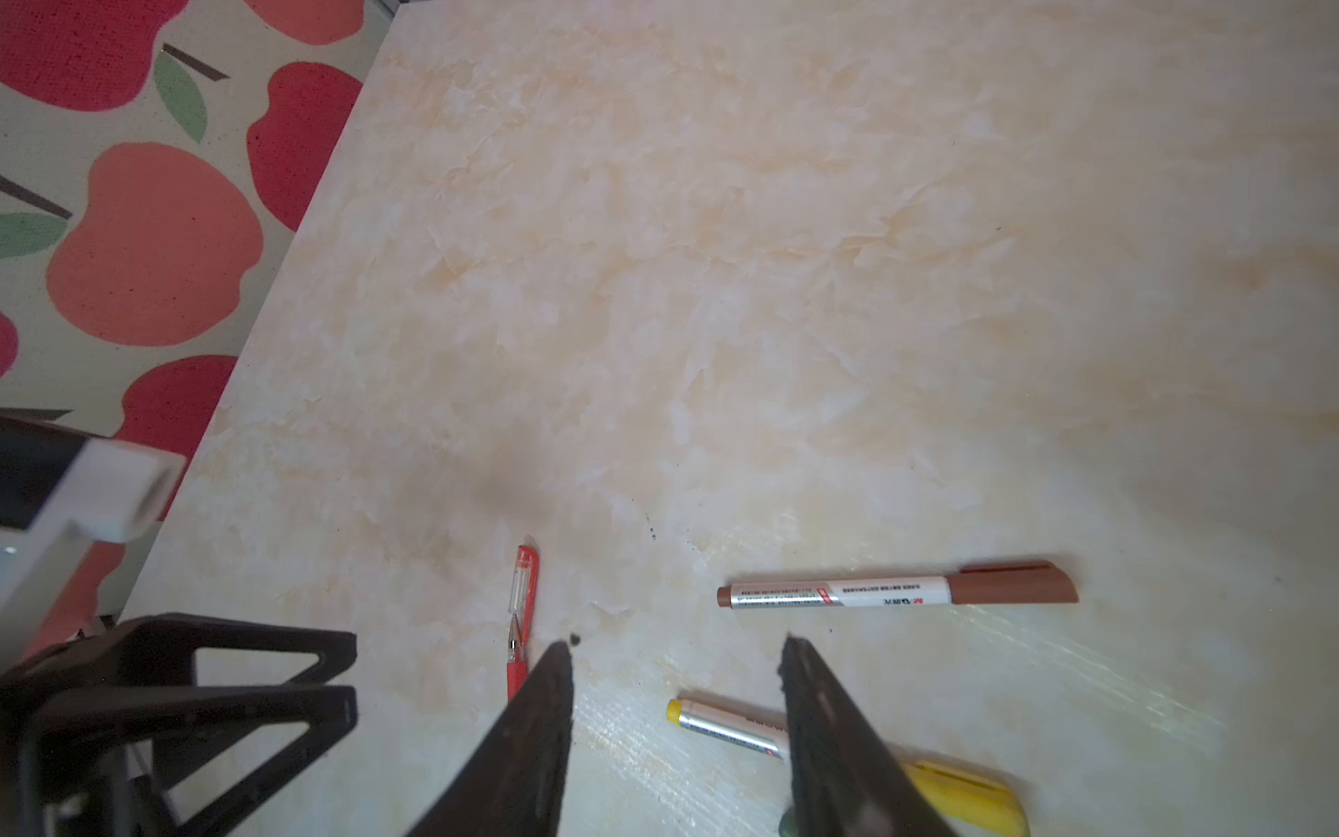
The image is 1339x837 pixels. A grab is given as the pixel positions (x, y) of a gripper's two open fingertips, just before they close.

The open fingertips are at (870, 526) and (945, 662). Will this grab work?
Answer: Yes

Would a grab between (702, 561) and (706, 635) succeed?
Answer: No

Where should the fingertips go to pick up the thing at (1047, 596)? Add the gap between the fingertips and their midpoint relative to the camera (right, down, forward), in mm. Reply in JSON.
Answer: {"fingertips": [[865, 549], [880, 633]], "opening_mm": 33, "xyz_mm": [88, 81, 209]}

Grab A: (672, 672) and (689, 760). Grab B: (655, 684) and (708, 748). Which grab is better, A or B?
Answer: A

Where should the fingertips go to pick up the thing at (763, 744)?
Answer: [[721, 763], [726, 680]]

